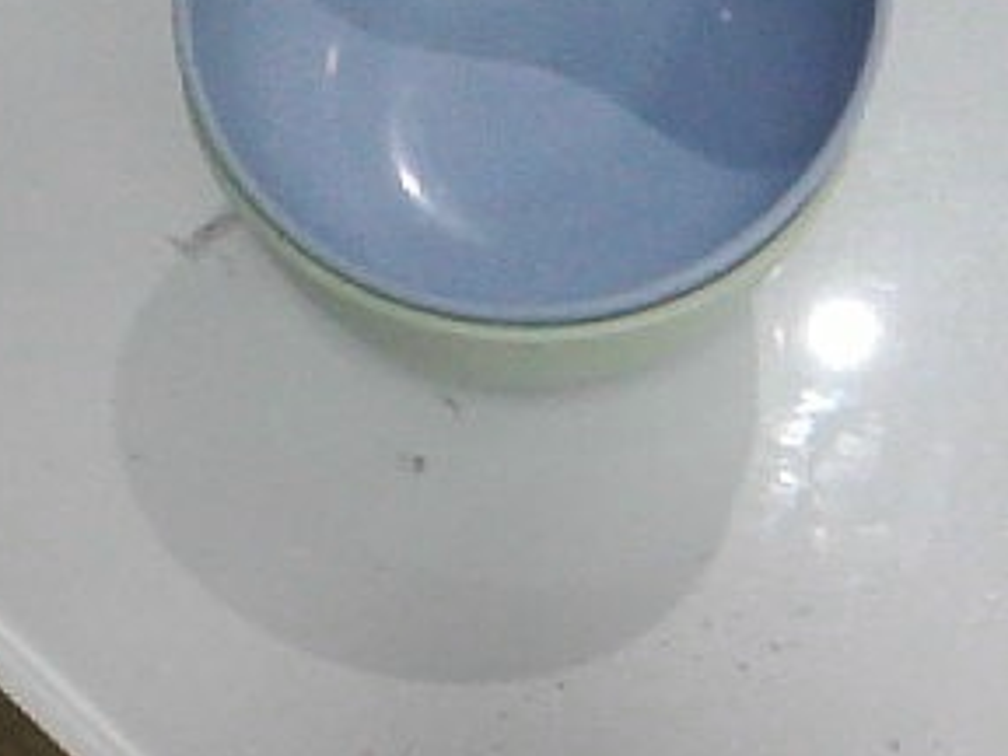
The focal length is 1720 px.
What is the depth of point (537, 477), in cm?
37.3
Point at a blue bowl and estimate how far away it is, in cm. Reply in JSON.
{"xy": [530, 71], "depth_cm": 38.4}
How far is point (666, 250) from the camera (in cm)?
36.7
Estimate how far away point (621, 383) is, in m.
0.382
